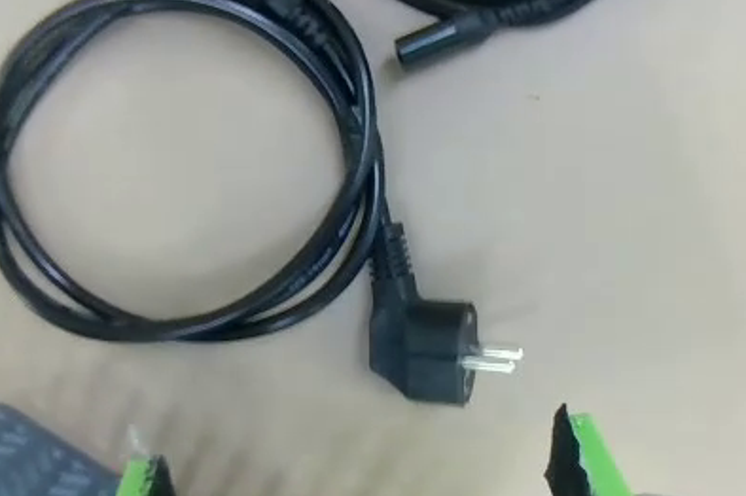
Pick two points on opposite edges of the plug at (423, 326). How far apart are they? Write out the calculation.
True size ≈ 3.6 cm
Edge pixels: (376, 372), (449, 301)
Apparent size = √((449 − 376)² + (372 − 301)²) = 102 px
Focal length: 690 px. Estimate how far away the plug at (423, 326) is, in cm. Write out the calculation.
Depth = focal length × true size / apparent size = 690 × 3.6 / 102 = 24.4 cm
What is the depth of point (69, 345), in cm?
26.7
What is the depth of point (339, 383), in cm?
26.7
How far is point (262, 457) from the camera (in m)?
0.276
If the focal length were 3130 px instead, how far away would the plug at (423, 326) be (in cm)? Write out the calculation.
Depth = focal length × true size / apparent size = 3130 × 3.6 / 102 = 110.5 cm
